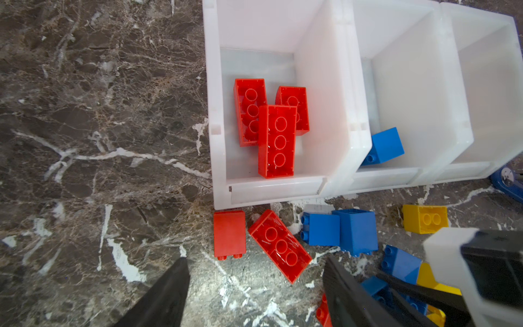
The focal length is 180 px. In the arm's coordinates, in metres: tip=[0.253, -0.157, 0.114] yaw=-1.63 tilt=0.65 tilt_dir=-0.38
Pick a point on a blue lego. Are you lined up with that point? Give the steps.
Blue lego: at (387, 148)
Going straight down, the gripper lands at: (231, 231)
Gap right in the picture ≈ 0.176 m
Gap up in the picture ≈ 0.082 m
Picture right, in the arm's axes = (cos(yaw), sin(yaw)) = (cos(-1.63), sin(-1.63)) = (-0.059, -0.998)
Picture up, in the arm's axes = (-sin(yaw), cos(yaw)) = (0.998, -0.059)
Move = gap right * picture right + gap up * picture up = 0.176 * (-0.059, -0.998) + 0.082 * (0.998, -0.059) = (0.071, -0.180) m
Goal = tip + move = (0.253, -0.157) + (0.071, -0.180) = (0.324, -0.337) m
Length of the move = sqrt(0.071^2 + (-0.180)^2) = 0.193 m
Lined up (within 0.02 m)? 0.193 >= 0.02, so no
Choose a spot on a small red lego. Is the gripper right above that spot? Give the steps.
Small red lego: at (276, 142)
Going straight down, the gripper lands at: (231, 231)
Gap right in the picture ≈ 0.040 m
Gap up in the picture ≈ 0.082 m
Picture right, in the arm's axes = (cos(yaw), sin(yaw)) = (cos(-1.63), sin(-1.63)) = (-0.059, -0.998)
Picture up, in the arm's axes = (-sin(yaw), cos(yaw)) = (0.998, -0.059)
Move = gap right * picture right + gap up * picture up = 0.040 * (-0.059, -0.998) + 0.082 * (0.998, -0.059) = (0.079, -0.045) m
Goal = tip + move = (0.253, -0.157) + (0.079, -0.045) = (0.332, -0.202) m
Length of the move = sqrt(0.079^2 + (-0.045)^2) = 0.091 m
Lined up (within 0.02 m)? 0.091 >= 0.02, so no
